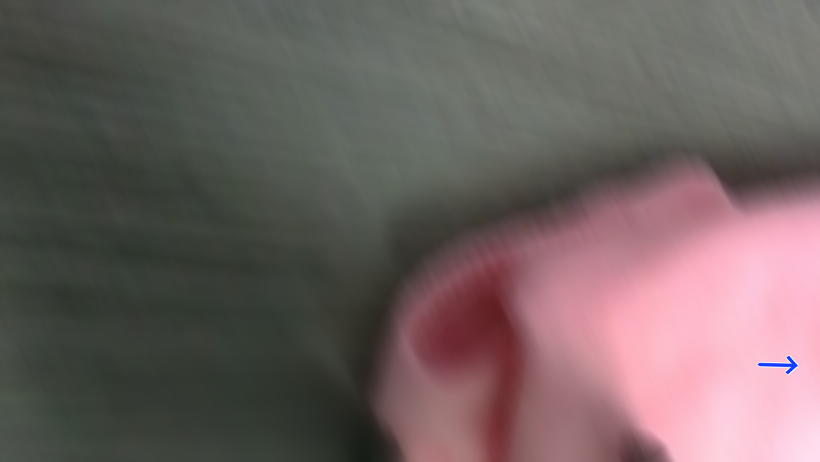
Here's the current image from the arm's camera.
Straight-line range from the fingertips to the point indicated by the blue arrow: 5.9 cm.
